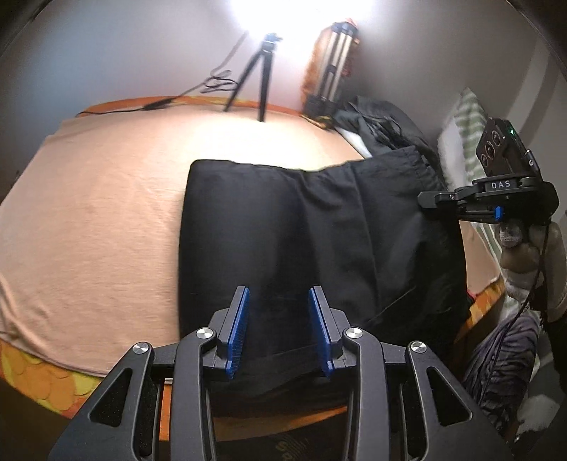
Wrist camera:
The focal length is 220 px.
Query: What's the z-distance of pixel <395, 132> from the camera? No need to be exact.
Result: 0.38 m
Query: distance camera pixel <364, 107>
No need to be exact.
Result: 0.47 m
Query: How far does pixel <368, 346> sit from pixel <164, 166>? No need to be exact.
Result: 0.30 m
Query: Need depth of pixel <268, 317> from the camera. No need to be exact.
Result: 0.16 m
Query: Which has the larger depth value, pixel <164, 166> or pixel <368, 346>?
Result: Pixel <164, 166>
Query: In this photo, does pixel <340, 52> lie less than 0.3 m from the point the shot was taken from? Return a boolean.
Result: False
